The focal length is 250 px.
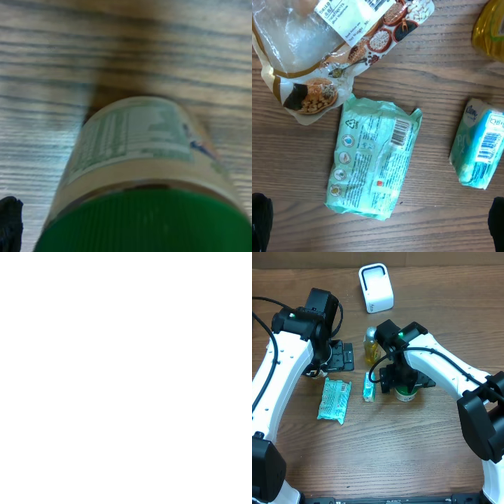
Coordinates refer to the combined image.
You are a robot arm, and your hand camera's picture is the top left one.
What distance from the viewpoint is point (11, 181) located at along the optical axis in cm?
14.0

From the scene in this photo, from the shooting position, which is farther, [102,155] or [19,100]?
[19,100]

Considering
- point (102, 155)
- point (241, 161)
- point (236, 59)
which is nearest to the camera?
point (102, 155)

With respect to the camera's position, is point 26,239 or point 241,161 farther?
point 26,239

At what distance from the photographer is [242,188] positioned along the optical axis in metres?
0.139

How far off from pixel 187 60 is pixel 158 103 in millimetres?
23

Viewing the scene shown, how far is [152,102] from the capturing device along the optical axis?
0.105 meters

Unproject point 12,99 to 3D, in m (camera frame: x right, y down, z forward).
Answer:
(-0.051, -0.012, 0.116)

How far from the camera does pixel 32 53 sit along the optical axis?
0.105 meters

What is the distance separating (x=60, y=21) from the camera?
99mm

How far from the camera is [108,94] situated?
11.3 cm

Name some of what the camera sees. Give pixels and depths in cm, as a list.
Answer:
- green ribbed lid [154,220]: 4.6 cm

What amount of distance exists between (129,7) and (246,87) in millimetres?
63

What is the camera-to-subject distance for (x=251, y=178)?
13.5cm

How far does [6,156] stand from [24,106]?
0.105ft

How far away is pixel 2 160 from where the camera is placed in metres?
0.133

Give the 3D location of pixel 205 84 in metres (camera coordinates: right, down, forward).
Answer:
(0.037, -0.019, 0.109)
